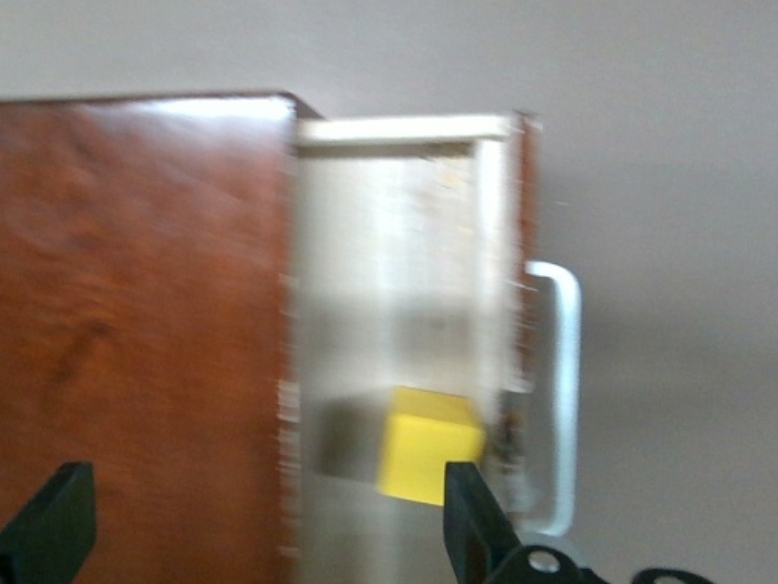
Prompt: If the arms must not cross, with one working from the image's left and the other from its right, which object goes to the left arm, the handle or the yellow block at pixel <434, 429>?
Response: the yellow block

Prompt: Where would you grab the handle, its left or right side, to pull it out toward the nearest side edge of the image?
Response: right

